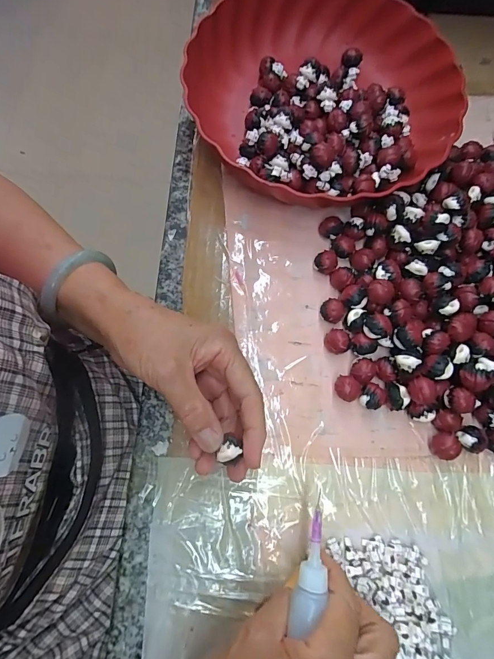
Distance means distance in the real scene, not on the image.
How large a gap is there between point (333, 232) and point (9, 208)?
268 millimetres

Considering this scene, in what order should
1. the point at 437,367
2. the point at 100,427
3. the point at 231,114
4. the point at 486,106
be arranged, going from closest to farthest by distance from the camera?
the point at 437,367
the point at 100,427
the point at 231,114
the point at 486,106

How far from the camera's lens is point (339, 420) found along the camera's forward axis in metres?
0.288

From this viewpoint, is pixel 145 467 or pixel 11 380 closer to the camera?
pixel 11 380

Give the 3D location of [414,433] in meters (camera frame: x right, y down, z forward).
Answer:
(0.130, 0.080, 0.291)

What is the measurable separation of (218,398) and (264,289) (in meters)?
0.103

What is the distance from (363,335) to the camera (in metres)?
0.290

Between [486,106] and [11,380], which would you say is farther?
[486,106]

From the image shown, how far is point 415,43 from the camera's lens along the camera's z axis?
0.366m

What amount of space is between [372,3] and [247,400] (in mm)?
416

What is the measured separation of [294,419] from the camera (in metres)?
0.285

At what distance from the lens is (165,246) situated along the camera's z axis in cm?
32.6

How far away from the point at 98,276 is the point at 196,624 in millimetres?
247

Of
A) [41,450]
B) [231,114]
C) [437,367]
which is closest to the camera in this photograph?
[41,450]

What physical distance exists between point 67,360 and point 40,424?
11.4 cm

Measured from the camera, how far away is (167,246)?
327 millimetres

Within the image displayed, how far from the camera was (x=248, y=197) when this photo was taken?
1.122 feet

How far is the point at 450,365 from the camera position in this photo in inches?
10.69

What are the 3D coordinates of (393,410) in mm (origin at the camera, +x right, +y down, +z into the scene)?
(114, 63, 291)

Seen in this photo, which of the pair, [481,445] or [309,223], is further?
[309,223]

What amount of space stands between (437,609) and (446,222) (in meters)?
0.281

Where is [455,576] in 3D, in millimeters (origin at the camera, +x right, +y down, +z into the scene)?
(146, 173, 264)

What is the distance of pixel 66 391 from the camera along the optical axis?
1.028 ft
